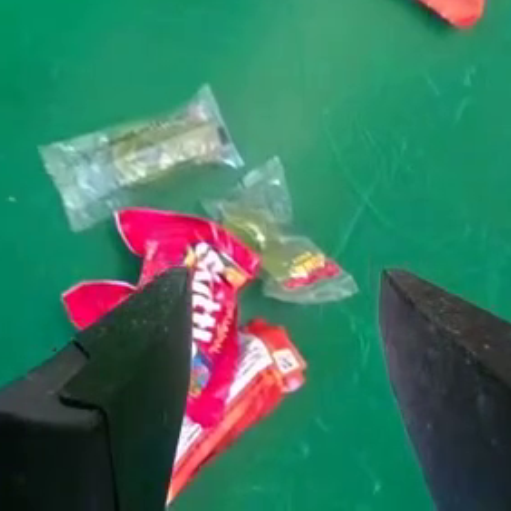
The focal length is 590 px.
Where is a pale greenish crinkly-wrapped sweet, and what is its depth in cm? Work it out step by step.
Location: (104, 163)
Endpoints: (58, 190), (223, 123)
Apparent size = √((223 - 58)² + (190 - 123)²) = 178 px
Actual size ≈ 7.5 cm
Distance = focal length × actual size / apparent size = 590 × 7.5 / 178 = 24.9 cm
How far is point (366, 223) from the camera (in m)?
0.277
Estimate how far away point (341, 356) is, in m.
0.261
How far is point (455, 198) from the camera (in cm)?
29.3
